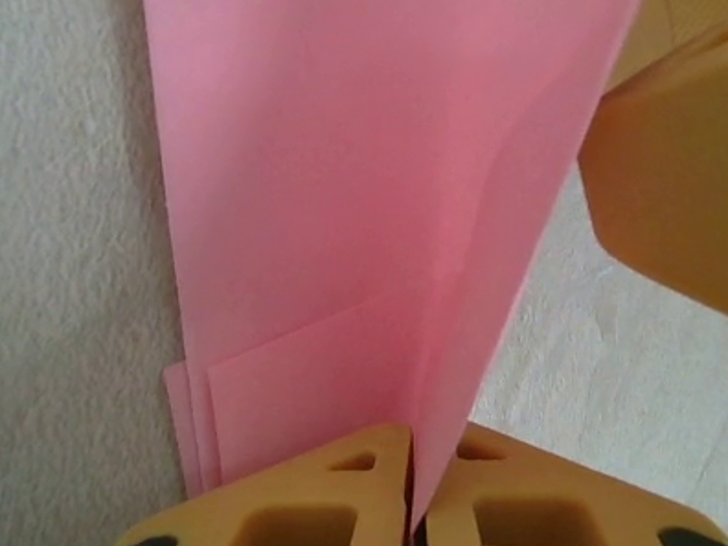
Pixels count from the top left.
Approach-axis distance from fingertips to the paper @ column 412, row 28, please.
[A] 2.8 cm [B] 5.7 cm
[A] 2.8 cm

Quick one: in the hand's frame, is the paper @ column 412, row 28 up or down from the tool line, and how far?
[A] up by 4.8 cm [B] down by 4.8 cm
[A] up by 4.8 cm

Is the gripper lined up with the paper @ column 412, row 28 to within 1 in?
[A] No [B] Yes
[A] No

